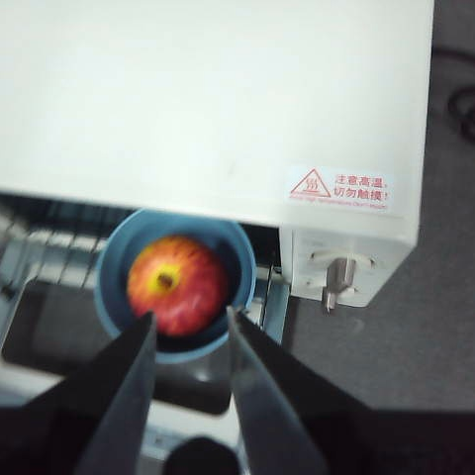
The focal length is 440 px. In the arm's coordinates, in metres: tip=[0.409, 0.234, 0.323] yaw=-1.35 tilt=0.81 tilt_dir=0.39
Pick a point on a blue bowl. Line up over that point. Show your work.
Blue bowl: at (114, 282)
Going straight down, the gripper lands at: (227, 369)
Offset right in the picture ≈ -0.093 m
Offset up in the picture ≈ 0.075 m
Picture right, in the arm's axes = (cos(yaw), sin(yaw)) = (cos(-1.35), sin(-1.35)) = (0.219, -0.976)
Picture up, in the arm's axes = (-sin(yaw), cos(yaw)) = (0.976, 0.219)
Move = offset right × picture right + offset up × picture up = -0.093 × (0.219, -0.976) + 0.075 × (0.976, 0.219) = (0.053, 0.107) m
Goal = tip + move = (0.409, 0.234) + (0.053, 0.107) = (0.462, 0.341) m
Length of the move = √(0.053² + 0.107²) = 0.119 m
Lined up already (within 0.02 m)? 0.119 ≥ 0.02, so no
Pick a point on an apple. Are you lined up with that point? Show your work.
Apple: at (176, 285)
Going straight down, the gripper lands at: (227, 369)
Offset right in the picture ≈ -0.039 m
Offset up in the picture ≈ 0.063 m
Picture right, in the arm's axes = (cos(yaw), sin(yaw)) = (cos(-1.35), sin(-1.35)) = (0.219, -0.976)
Picture up, in the arm's axes = (-sin(yaw), cos(yaw)) = (0.976, 0.219)
Move = offset right × picture right + offset up × picture up = -0.039 × (0.219, -0.976) + 0.063 × (0.976, 0.219) = (0.053, 0.052) m
Goal = tip + move = (0.409, 0.234) + (0.053, 0.052) = (0.462, 0.286) m
Length of the move = √(0.053² + 0.052²) = 0.074 m
Lined up (within 0.02 m)? 0.074 ≥ 0.02, so no
